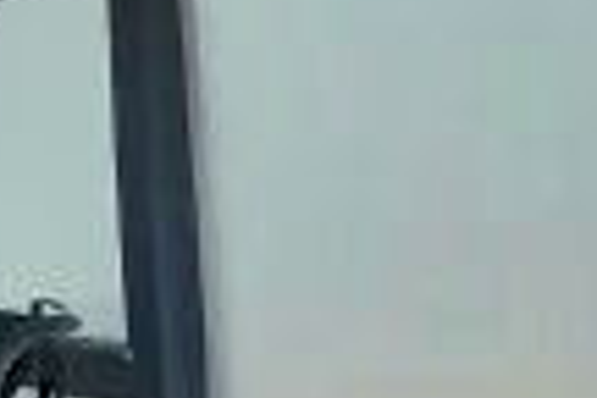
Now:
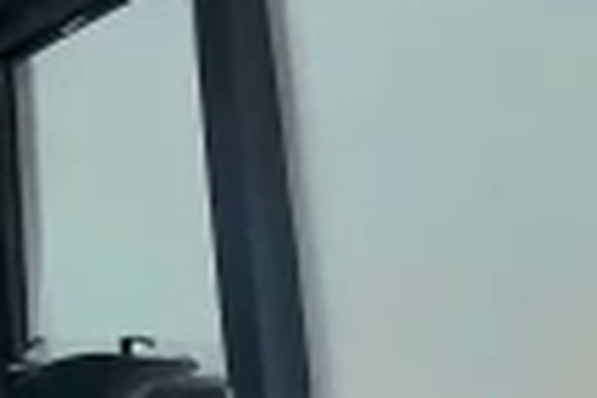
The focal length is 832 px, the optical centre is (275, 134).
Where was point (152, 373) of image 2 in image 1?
[39, 329]
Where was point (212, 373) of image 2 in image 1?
[106, 334]
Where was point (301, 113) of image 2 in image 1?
[205, 87]
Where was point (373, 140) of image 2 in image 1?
[269, 116]
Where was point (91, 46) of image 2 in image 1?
[11, 15]
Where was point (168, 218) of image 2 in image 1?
[79, 186]
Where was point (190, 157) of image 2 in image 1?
[101, 127]
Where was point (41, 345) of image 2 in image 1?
out of view
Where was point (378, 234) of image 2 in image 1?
[271, 207]
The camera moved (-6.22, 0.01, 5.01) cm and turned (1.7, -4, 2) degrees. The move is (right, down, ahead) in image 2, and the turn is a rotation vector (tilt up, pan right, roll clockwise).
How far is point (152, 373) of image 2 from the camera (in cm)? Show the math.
In image 1: (39, 329)
Lens distortion: too large to triangulate
Depth by eye ≈ 78.0 cm
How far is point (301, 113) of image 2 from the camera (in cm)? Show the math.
In image 1: (205, 87)
Lens distortion: small
Without the rotation = (205, 87) rotated by (-1.7, 4, -2) degrees = (262, 113)
Shift in x = 262 − 301 = -39 px
Pixels from centre = 262 − 275 = -13 px
Depth = (focal length × move right − pixels from centre × move ahead) ÷ shift = (832 × (-6.22) − (-13) × 5.01) ÷ (-39) = (-5175.04 − (-65.13)) ÷ (-39) = -5109.91 ÷ (-39) = 131.0 cm
